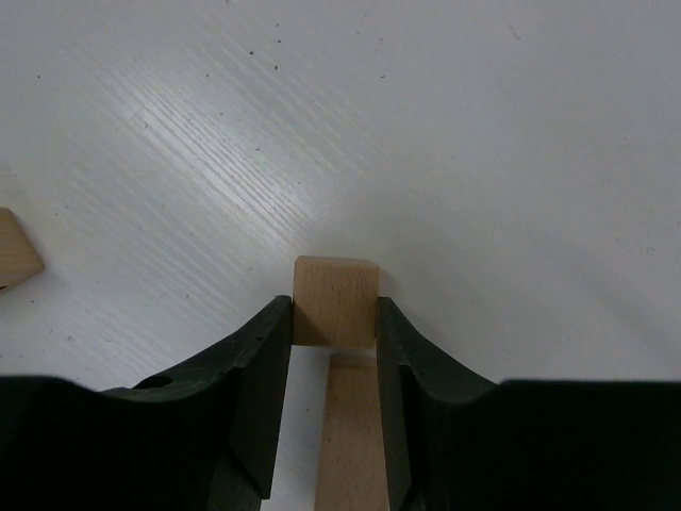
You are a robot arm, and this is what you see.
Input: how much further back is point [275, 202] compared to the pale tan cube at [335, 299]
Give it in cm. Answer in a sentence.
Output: The camera's distance to point [275, 202] is greater than its distance to the pale tan cube at [335, 299] by 2.9 centimeters.
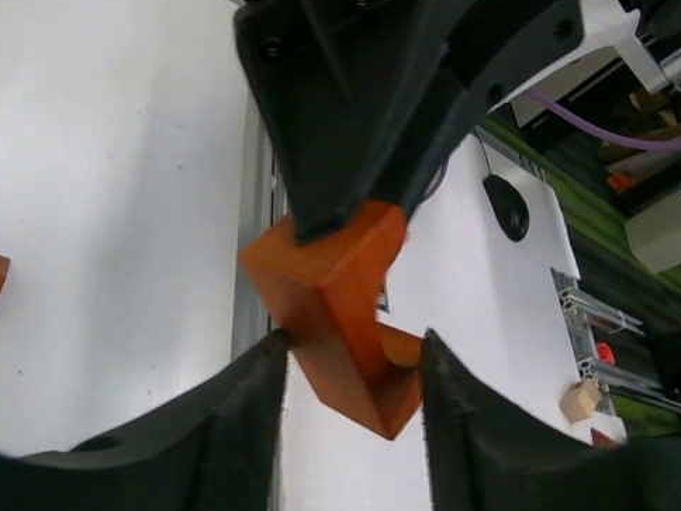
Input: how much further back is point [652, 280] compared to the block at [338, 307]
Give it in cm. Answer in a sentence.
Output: The camera's distance to point [652, 280] is greater than its distance to the block at [338, 307] by 368.1 centimeters.
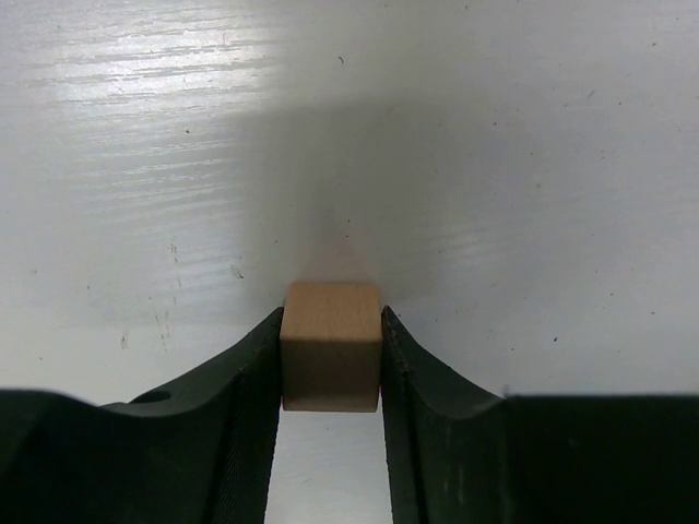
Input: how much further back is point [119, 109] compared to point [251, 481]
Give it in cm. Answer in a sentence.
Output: The camera's distance to point [119, 109] is greater than its distance to point [251, 481] by 2.0 centimeters.
